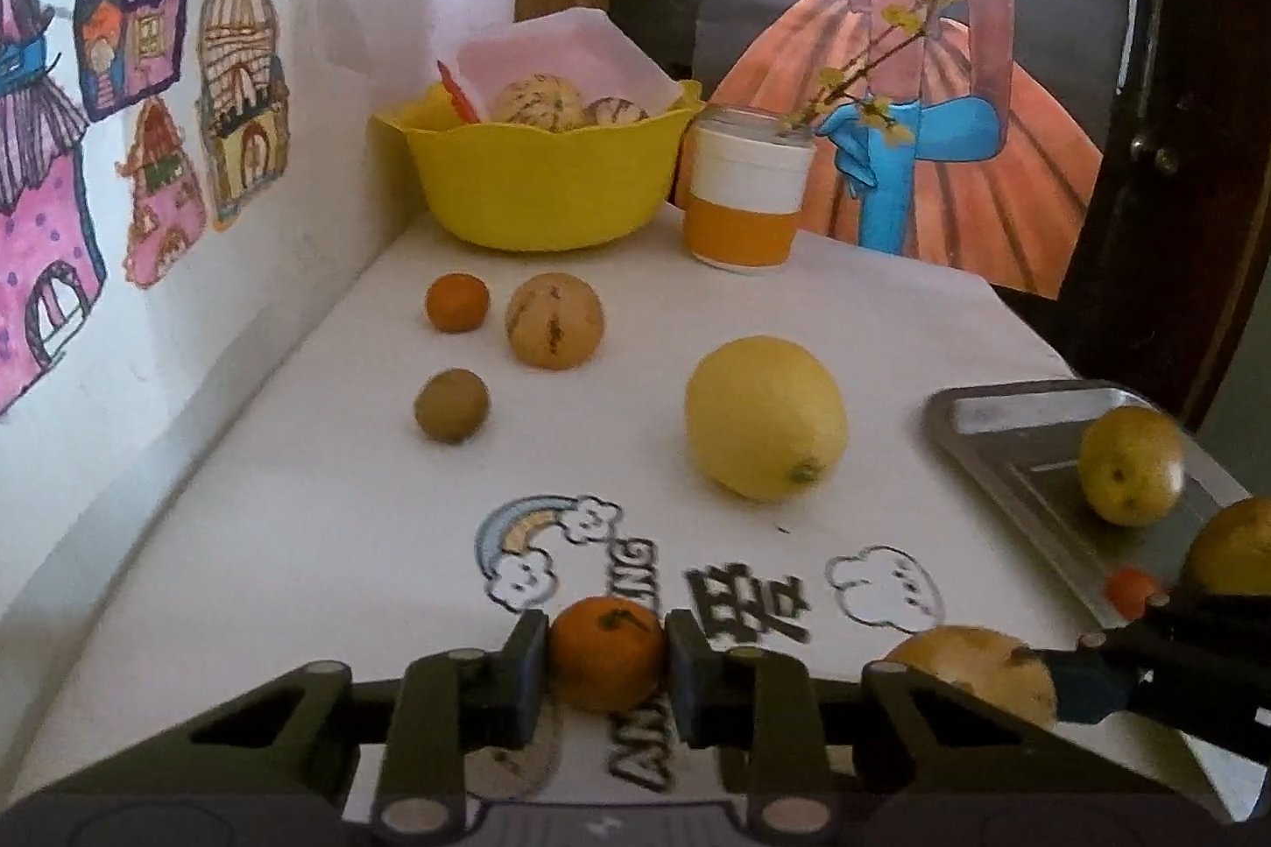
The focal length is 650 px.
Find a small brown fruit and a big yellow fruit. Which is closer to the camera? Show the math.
Small brown fruit: at (451, 405), depth ~ 23.1 cm
Big yellow fruit: at (767, 425), depth ~ 19.9 cm
Depths: 19.9 < 23.1
Answer: big yellow fruit
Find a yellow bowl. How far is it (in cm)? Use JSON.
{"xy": [514, 187], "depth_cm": 34.1}
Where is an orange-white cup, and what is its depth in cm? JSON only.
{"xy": [748, 159], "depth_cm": 36.4}
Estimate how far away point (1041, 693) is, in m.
0.11
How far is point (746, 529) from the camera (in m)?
0.21
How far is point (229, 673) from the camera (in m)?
0.15
